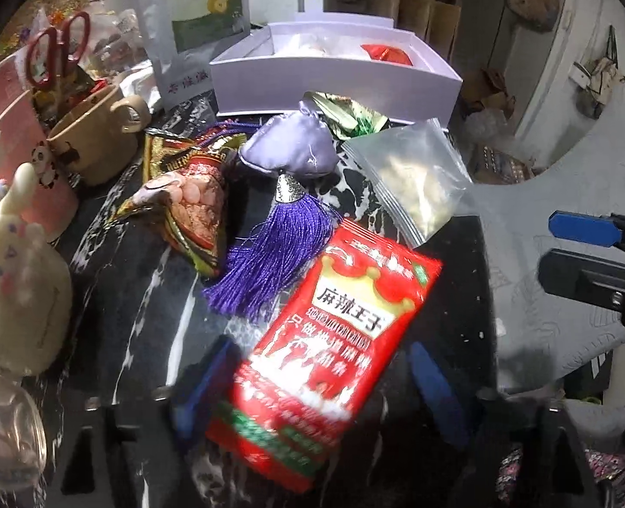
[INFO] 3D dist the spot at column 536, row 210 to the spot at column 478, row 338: 47.7cm.
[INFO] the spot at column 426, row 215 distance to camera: 13.8cm.
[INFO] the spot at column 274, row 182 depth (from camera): 17.3cm.
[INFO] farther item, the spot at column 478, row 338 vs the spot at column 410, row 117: The spot at column 410, row 117.
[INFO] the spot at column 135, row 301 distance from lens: 13.1cm.
